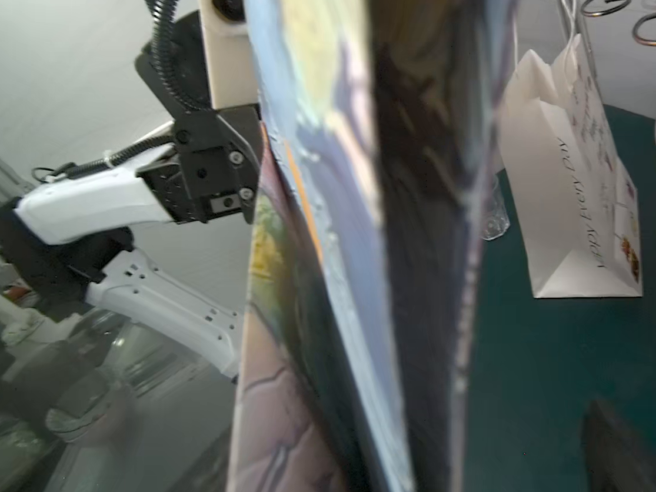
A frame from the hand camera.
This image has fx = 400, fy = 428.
Operator: How far from the camera would you say point <83, 217> is?
A) 0.256 m B) 0.461 m C) 0.142 m
Robot: B
Operator: Depth to point <0, 107>, please.
A) 1.476 m B) 0.351 m C) 3.026 m D) 0.720 m
Robot: D
Operator: I need the depth offset of point <150, 277> relative to point <223, 452>, please.
A) 1.024 m B) 0.677 m C) 0.448 m D) 1.549 m
Robot: C
